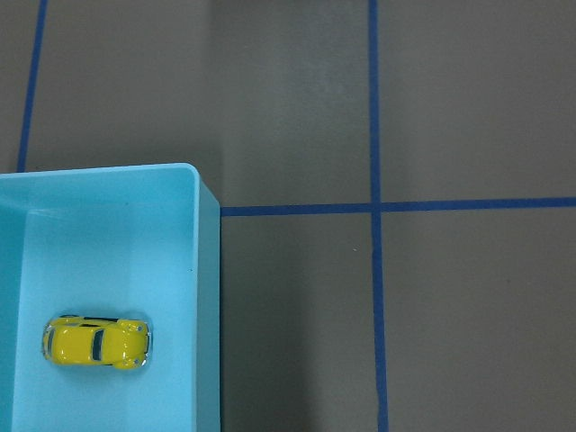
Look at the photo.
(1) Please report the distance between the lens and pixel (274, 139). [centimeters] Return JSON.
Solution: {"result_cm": 45.7}
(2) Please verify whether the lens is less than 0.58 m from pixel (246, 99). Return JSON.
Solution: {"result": true}
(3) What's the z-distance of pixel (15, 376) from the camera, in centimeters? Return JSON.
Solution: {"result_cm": 44.6}
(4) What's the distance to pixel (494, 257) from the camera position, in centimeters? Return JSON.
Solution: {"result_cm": 41.7}
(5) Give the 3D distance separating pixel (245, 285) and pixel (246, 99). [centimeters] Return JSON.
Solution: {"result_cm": 20.7}
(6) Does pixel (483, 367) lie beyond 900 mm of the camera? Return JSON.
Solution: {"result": false}
